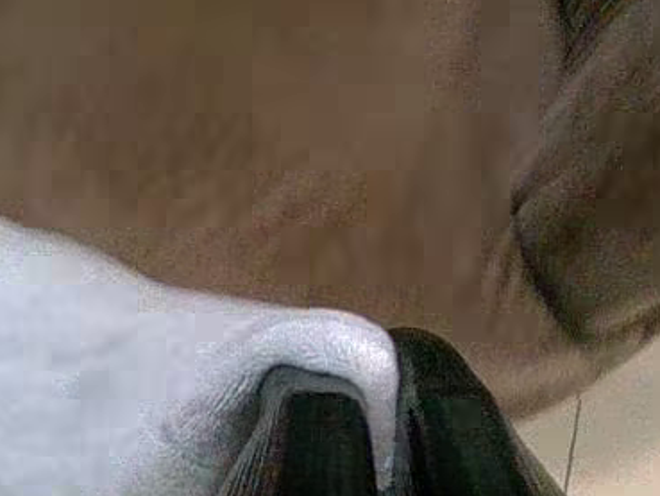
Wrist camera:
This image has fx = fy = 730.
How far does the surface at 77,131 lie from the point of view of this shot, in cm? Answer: 40.4 centimetres
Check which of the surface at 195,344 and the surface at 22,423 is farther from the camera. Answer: The surface at 22,423
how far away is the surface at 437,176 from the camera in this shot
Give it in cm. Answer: 46.3 centimetres
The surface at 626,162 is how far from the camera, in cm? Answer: 36.6 centimetres
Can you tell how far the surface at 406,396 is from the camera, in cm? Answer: 7.9 centimetres
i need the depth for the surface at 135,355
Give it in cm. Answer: 10.3 centimetres
